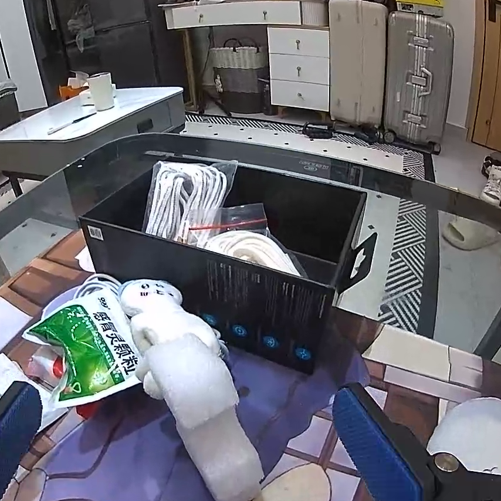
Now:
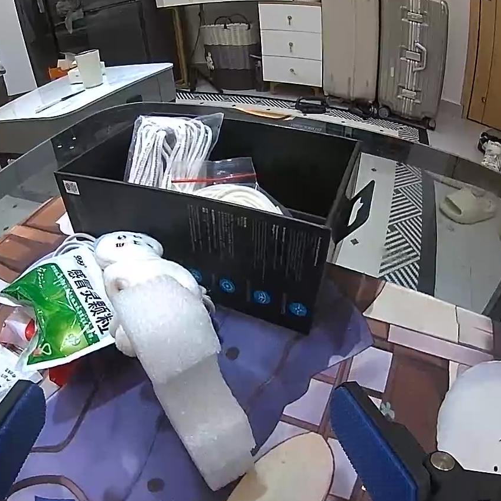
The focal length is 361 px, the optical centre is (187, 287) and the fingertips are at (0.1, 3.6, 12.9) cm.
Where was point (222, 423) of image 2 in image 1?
[238, 459]
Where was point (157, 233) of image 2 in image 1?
[176, 279]
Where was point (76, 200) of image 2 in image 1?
[99, 244]
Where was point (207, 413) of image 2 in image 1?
[226, 451]
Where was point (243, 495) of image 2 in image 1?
out of view
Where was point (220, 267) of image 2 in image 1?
[234, 314]
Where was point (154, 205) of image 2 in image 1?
[174, 255]
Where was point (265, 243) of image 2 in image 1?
[276, 297]
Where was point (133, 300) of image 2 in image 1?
[162, 354]
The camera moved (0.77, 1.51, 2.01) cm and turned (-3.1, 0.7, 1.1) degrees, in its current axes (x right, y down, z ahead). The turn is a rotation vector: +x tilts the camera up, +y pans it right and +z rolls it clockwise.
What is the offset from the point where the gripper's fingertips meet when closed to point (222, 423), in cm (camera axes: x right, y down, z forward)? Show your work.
In image 1: (238, 459)
Lens distortion: too large to triangulate
Estimated depth ≈ 11.3 cm
Right of the camera ≈ 1.2 cm
Down from the camera ≈ 4.5 cm
Offset = (right, down, depth) - fingertips = (1.2, 4.5, 11.3) - (0.1, 3.6, 12.9) = (1.1, 0.9, -1.6) cm
Is that point where the fingertips would close? yes
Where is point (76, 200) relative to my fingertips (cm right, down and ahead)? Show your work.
In image 1: (99, 244)
Lens distortion: too large to triangulate
Estimated depth ≈ 22.2 cm
Right of the camera ≈ -7.2 cm
Down from the camera ≈ -5.6 cm
Offset = (right, down, depth) - fingertips = (-7.2, -5.6, 22.2) - (0.1, 3.6, 12.9) = (-7.3, -9.2, 9.3) cm
Is that point where the fingertips would close? no
